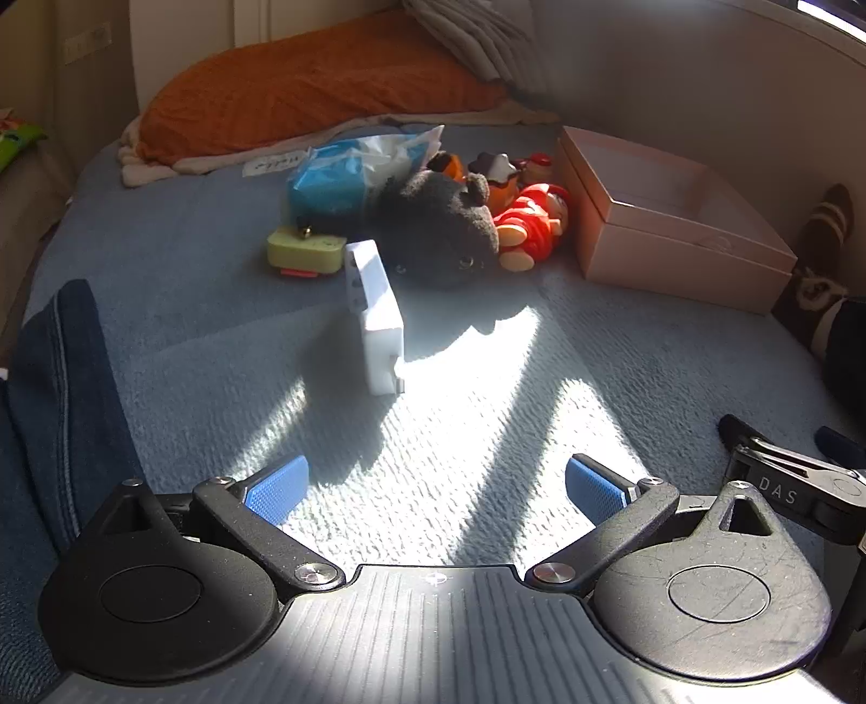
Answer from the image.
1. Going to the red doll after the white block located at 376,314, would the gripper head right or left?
Right.
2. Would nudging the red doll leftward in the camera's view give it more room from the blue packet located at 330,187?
No.
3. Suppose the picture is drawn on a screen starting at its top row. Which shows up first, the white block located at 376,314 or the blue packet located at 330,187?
The blue packet.
